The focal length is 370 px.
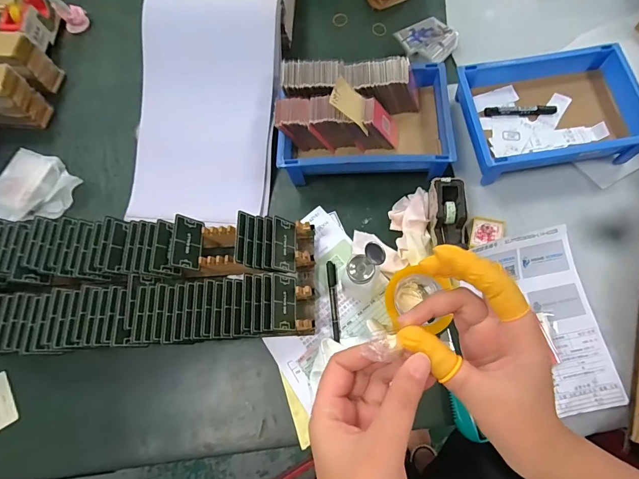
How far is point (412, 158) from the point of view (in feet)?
2.008

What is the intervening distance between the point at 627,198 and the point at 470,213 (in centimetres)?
27.8

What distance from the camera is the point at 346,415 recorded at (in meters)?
0.239

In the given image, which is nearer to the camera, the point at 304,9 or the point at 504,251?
the point at 504,251

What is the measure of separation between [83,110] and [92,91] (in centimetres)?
4.8

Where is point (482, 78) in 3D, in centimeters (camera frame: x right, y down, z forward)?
(34.2, -33.6, 73.3)

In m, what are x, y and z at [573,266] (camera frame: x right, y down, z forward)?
(0.436, 0.046, 0.588)

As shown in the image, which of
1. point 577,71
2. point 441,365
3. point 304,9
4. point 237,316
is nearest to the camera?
point 441,365

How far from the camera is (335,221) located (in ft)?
2.216

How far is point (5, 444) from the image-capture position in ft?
2.045

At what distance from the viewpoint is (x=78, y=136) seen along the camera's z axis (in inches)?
31.26

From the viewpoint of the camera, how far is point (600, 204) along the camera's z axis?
2.024ft

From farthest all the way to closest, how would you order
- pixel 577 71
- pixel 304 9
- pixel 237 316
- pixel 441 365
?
pixel 304 9 > pixel 577 71 > pixel 237 316 > pixel 441 365

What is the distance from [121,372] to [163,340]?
16.9cm

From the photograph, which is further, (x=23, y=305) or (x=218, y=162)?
(x=218, y=162)

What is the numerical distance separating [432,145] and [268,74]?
0.338 meters

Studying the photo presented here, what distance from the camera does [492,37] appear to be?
782mm

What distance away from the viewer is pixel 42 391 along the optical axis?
0.641 meters

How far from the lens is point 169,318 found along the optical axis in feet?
1.781

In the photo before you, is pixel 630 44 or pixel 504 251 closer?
pixel 504 251

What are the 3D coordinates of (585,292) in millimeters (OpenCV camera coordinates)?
(448, 89, 575)

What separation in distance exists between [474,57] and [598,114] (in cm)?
27.4

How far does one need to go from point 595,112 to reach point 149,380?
3.058 ft
